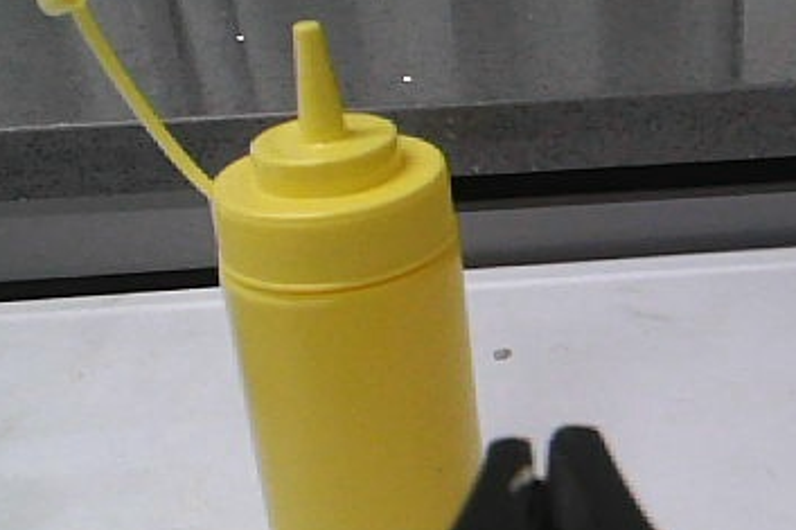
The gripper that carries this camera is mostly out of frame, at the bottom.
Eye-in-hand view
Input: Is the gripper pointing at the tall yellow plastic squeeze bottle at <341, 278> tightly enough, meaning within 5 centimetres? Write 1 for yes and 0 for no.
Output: 0
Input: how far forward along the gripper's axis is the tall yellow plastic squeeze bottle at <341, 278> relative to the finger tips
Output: About 15.0 centimetres along the axis.
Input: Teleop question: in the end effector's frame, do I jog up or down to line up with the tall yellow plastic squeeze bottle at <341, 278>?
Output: Go down.
